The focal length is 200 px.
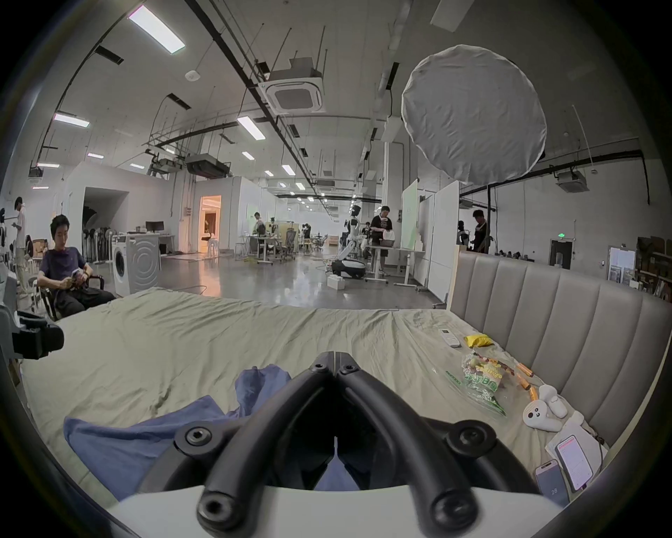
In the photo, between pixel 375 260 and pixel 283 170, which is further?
pixel 283 170

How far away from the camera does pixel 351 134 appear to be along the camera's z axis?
5.851 meters

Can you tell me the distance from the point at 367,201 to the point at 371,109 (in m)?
3.289

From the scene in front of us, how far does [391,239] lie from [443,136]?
11.400 feet

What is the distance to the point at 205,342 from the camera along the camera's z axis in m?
0.555

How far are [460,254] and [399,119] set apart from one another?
380.0cm

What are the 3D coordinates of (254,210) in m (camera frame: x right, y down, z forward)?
(-3.225, -2.312, 7.211)

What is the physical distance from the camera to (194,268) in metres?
4.198

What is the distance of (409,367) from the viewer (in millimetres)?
533

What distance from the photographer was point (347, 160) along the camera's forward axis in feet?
23.539

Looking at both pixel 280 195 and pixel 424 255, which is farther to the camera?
pixel 280 195

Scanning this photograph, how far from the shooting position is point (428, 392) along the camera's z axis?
16.42 inches

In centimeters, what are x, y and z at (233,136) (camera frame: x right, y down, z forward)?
(-359.9, -468.0, 536.2)

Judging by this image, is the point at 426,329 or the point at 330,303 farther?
the point at 330,303

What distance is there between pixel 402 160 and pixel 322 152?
321.9 centimetres

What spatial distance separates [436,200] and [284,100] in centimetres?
317.5

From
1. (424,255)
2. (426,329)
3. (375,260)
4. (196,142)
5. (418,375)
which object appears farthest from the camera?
(196,142)

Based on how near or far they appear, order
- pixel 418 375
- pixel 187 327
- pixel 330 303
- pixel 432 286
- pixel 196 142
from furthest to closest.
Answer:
pixel 196 142 > pixel 432 286 > pixel 330 303 > pixel 187 327 > pixel 418 375

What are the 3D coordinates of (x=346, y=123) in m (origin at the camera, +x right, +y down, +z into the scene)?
(0.336, -4.779, 5.372)

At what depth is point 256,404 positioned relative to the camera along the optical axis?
0.347 meters

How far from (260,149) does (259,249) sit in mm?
3825

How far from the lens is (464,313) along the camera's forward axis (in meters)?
0.861

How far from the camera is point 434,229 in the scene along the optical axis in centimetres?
311.5
